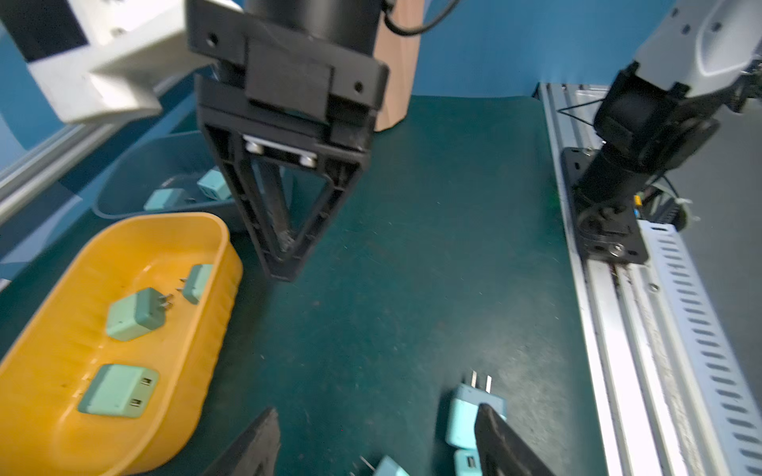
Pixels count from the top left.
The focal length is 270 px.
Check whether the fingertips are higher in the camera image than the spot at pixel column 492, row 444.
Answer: yes
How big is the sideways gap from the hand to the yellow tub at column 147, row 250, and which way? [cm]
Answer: 28.2 cm to the left
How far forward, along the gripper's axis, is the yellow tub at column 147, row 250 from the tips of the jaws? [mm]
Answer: 231 mm
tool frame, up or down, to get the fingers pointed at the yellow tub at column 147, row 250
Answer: down
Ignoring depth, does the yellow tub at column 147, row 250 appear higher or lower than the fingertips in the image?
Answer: higher
